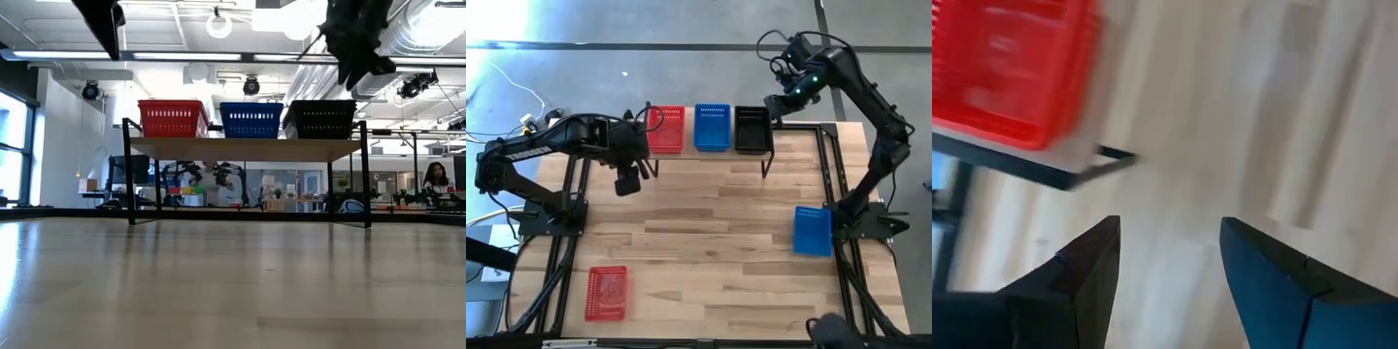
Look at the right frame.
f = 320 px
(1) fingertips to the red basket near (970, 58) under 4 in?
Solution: no
